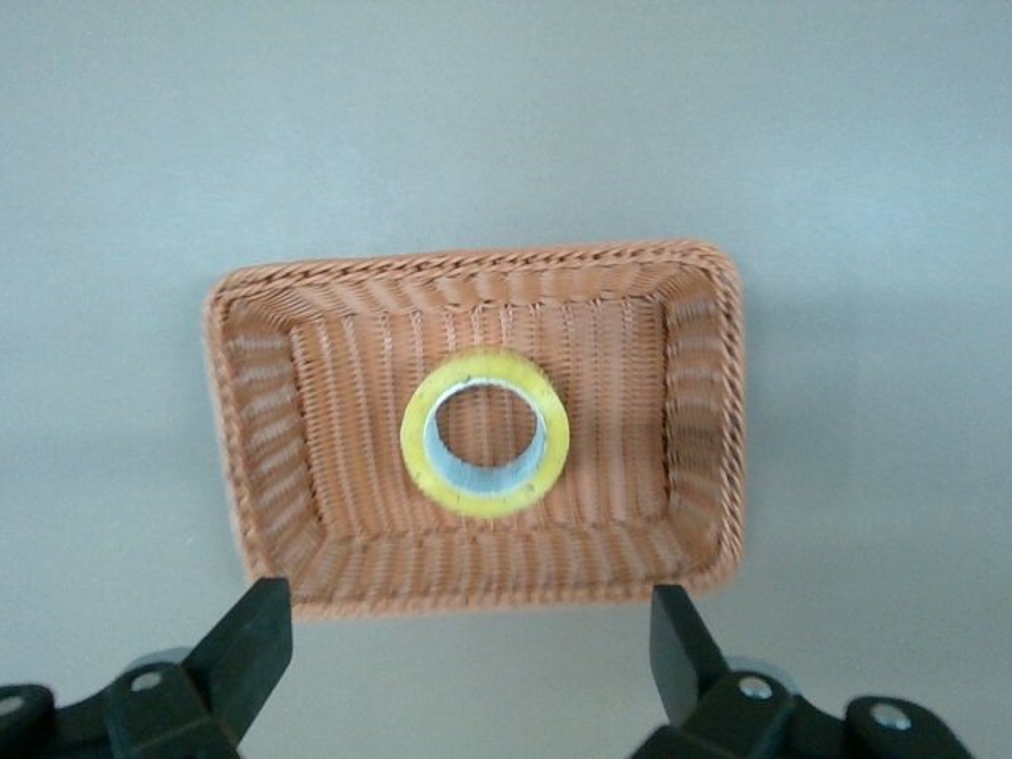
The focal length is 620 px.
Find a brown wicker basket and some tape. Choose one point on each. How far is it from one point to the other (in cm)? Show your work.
Brown wicker basket: pixel (321, 347), depth ~ 45.2 cm
Tape: pixel (462, 486), depth ~ 43.2 cm
Offset in the image plane ~ 14.5 cm
Depth offset = 45.2 - 43.2 = 2.0 cm
Distance = sqrt(offset in the image plane**2 + depth offset**2) = sqrt(14.5**2 + 2.0**2) = 14.6 cm
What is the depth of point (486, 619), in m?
0.498
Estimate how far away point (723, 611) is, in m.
0.499
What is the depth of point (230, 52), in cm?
41.5
